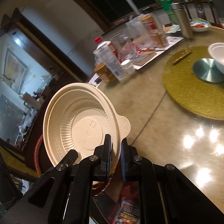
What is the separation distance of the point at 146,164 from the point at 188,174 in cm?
16.3

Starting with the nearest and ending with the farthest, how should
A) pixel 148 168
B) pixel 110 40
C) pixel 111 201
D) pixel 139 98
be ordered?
1. pixel 148 168
2. pixel 111 201
3. pixel 139 98
4. pixel 110 40

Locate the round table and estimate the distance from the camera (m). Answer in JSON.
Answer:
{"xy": [167, 131], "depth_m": 0.221}

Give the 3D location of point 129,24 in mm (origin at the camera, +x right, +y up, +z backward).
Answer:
(79, 407, -362)

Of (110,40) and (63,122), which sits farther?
(110,40)

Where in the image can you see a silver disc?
(207, 70)

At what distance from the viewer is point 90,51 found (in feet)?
4.930

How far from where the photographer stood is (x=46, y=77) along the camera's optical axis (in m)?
1.108

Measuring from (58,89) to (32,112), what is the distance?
43.9 cm

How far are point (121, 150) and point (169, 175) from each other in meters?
0.051

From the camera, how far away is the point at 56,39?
130.0 centimetres

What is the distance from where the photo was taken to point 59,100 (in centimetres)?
15.7

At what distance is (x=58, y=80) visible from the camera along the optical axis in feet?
4.036

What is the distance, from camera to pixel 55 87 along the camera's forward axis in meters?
1.172

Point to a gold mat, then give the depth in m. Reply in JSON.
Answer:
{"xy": [202, 100], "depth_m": 0.178}

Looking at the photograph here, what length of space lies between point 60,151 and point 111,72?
341 mm

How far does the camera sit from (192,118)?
0.193m

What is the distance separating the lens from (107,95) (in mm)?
444

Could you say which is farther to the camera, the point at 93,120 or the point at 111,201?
the point at 111,201

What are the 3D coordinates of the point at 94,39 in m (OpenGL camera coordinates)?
(-0.266, 1.103, -1.319)
